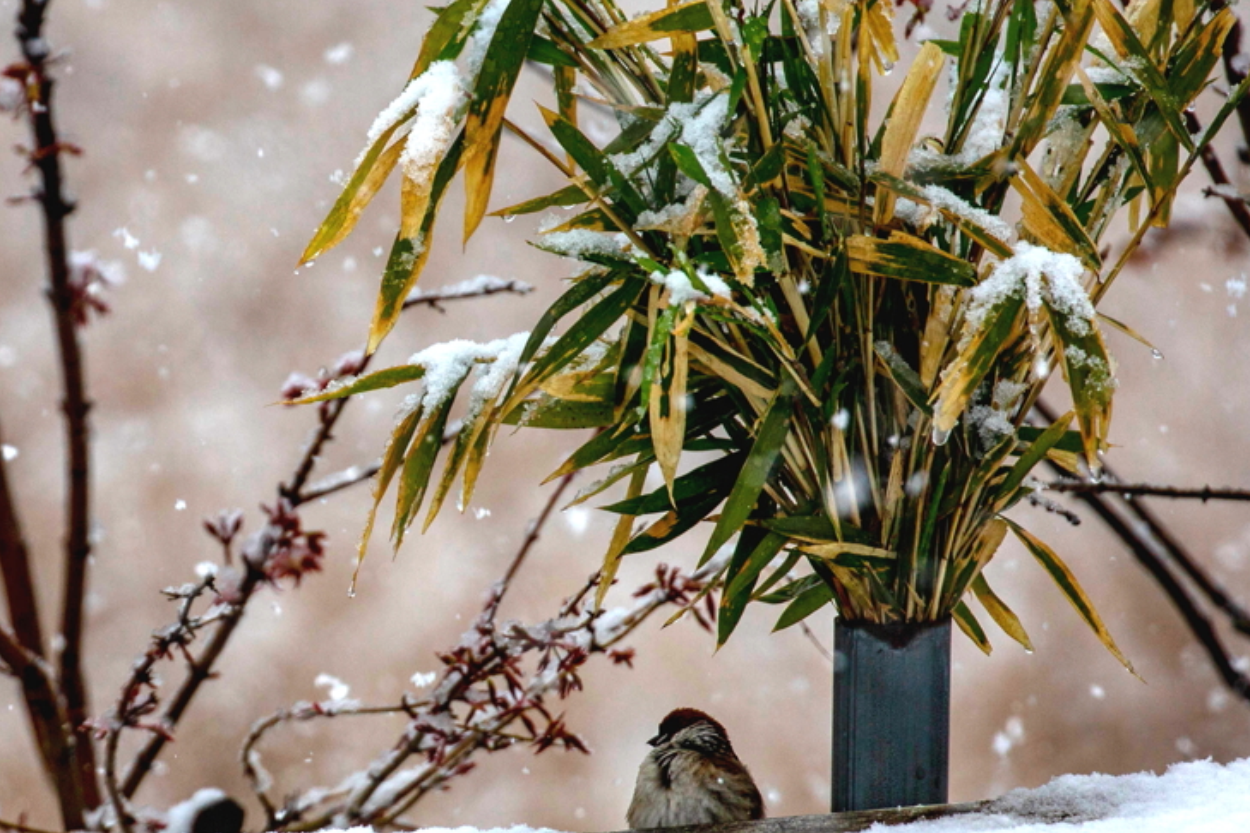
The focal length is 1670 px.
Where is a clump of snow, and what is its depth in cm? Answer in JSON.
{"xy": [1034, 287], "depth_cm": 100.4}
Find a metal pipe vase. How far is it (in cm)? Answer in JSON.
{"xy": [892, 715], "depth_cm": 115.0}
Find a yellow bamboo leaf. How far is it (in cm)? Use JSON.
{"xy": [906, 124], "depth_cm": 104.2}
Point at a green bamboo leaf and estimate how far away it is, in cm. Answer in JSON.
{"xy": [496, 95], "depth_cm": 96.3}
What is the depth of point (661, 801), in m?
1.271
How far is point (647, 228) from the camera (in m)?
1.044
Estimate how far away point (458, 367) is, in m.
1.108
